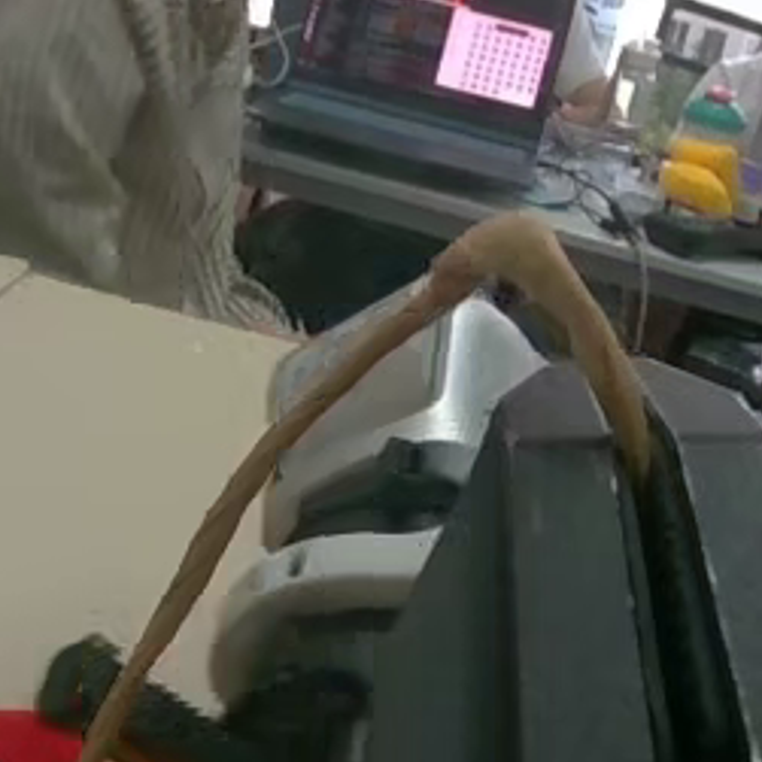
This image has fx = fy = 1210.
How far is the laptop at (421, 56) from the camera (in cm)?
134.9
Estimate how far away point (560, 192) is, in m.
1.341
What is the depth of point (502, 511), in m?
0.072
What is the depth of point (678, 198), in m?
1.352
